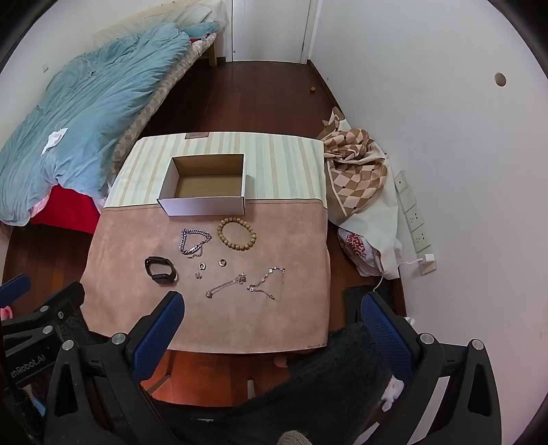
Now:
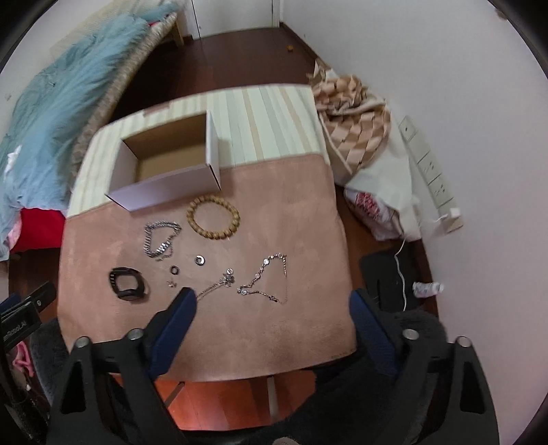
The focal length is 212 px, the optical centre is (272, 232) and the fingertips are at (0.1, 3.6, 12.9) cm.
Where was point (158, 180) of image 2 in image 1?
[200, 199]
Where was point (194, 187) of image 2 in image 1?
[226, 210]
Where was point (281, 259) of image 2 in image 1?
[281, 271]
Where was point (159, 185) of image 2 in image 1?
[200, 202]
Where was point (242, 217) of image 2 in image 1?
[257, 238]
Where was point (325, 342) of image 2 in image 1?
[304, 335]
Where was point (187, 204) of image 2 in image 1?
[218, 221]
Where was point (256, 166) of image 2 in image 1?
[272, 202]
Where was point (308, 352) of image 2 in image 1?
[290, 341]
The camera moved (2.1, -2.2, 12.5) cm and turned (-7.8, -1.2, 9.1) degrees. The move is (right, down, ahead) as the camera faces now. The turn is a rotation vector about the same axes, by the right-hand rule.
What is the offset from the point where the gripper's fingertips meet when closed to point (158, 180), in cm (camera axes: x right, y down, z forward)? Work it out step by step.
In image 1: (200, 199)
Lens distortion: too large to triangulate
Depth by eye ~ 26.0 cm
Right of the camera ~ -16.0 cm
Down from the camera ~ -7.4 cm
Offset = (right, down, depth) - fingertips = (-16.0, -7.4, 26.0) - (0.1, 3.6, 12.9) = (-16.1, -11.0, 13.1) cm
Between the fingers? no
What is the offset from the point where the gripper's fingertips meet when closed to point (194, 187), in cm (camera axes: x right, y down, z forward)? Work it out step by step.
In image 1: (226, 210)
Lens distortion: too large to triangulate
Depth by eye ~ 30.3 cm
Right of the camera ~ -11.8 cm
Down from the camera ~ -6.9 cm
Offset = (right, down, depth) - fingertips = (-11.8, -6.9, 30.3) - (0.1, 3.6, 12.9) = (-11.9, -10.5, 17.4) cm
Between the fingers? no
